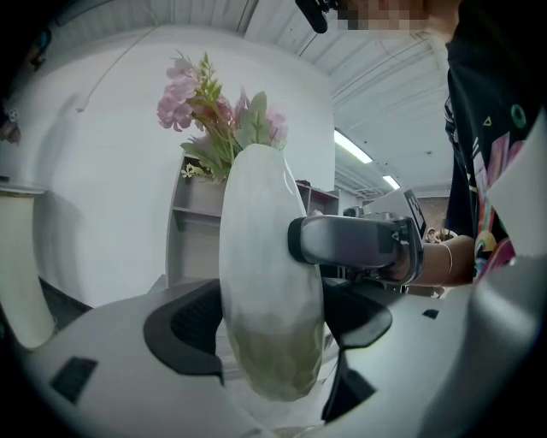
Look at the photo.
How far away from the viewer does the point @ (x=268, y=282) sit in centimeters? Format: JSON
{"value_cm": 8.2}
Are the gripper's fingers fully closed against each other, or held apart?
Held apart, around a white object
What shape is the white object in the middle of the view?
A tall, elongated oval
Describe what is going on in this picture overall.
A wide-angle gripper camera looks at a glossy white object held upright between dark gripper fingers, with pink flowers and green leaves showing above it. A person in a dark patterned top is on the right, with an arm reaching toward a grey device. Behind are a white wall, grey shelves and a ceiling with bright strip lights.
